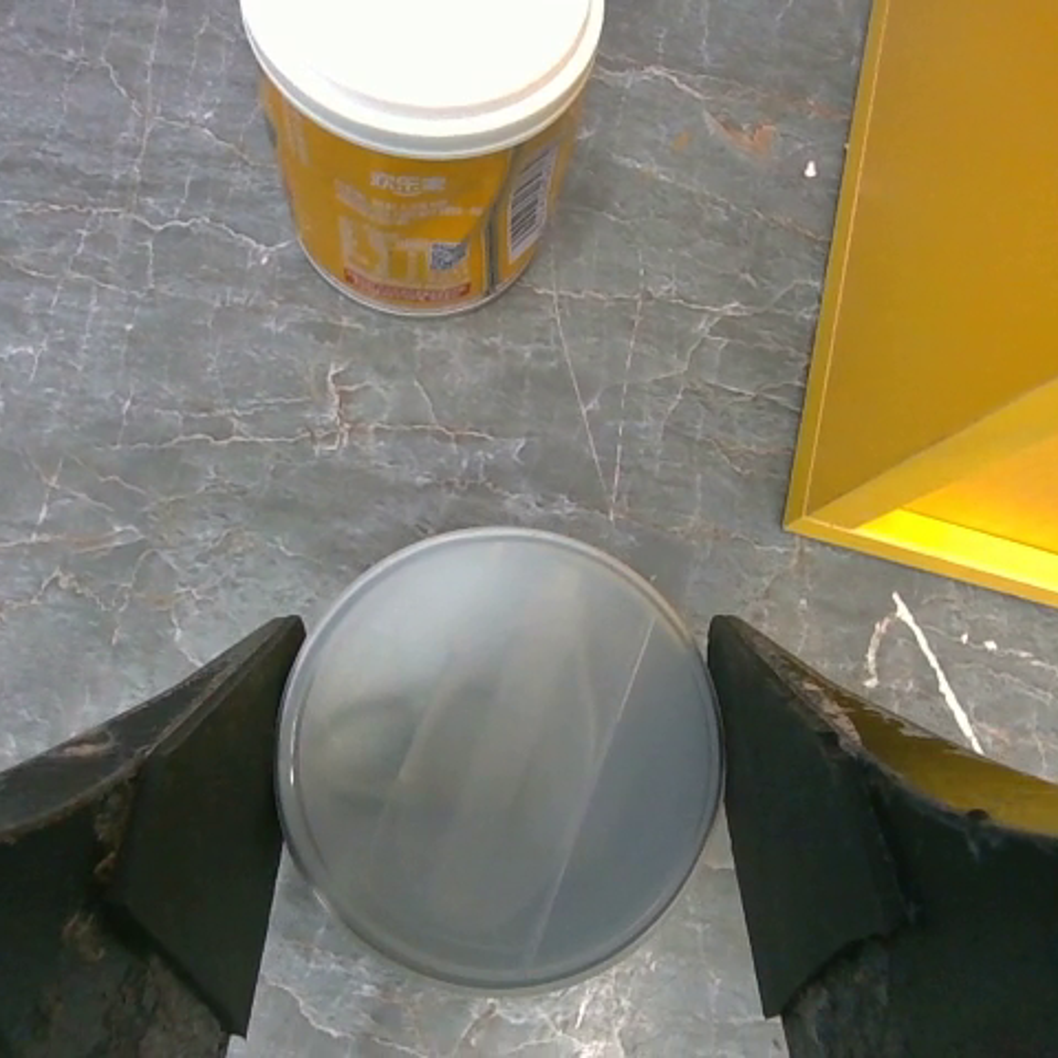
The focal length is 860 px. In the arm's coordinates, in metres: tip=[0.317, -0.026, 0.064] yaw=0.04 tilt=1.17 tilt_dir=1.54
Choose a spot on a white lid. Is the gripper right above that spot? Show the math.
White lid: at (422, 78)
Going straight down, the gripper lands at: (506, 638)
Offset right in the image ~ -0.018 m
Offset up in the image ~ 0.093 m
Image right, in the arm's axes = (cos(yaw), sin(yaw)) = (cos(0.04), sin(0.04)) = (0.999, 0.040)
Image up, in the arm's axes = (-sin(yaw), cos(yaw)) = (-0.040, 0.999)
Move = offset right * image right + offset up * image up = -0.018 * (0.999, 0.040) + 0.093 * (-0.040, 0.999) = (-0.022, 0.092) m
Goal = tip + move = (0.317, -0.026) + (-0.022, 0.092) = (0.295, 0.066) m
Length of the move = sqrt((-0.022)**2 + 0.092**2) = 0.095 m
Lined up (within 0.02 m)? 0.095 >= 0.02, so no
